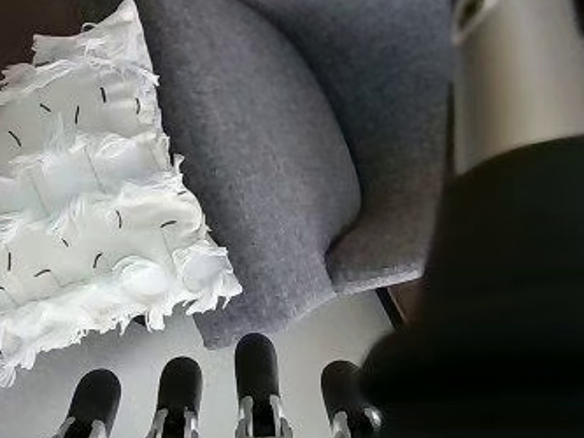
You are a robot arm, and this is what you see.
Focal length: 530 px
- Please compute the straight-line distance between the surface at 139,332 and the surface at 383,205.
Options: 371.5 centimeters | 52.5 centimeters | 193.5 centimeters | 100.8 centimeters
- 52.5 centimeters
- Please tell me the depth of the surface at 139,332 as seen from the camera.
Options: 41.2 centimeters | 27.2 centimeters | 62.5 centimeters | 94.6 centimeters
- 94.6 centimeters
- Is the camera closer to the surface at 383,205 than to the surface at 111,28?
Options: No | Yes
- No
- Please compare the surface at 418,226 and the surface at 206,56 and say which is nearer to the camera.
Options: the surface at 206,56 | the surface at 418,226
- the surface at 206,56
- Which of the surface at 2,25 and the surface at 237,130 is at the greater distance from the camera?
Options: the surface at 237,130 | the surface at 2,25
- the surface at 2,25
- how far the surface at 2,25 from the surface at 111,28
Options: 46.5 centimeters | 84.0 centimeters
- 46.5 centimeters
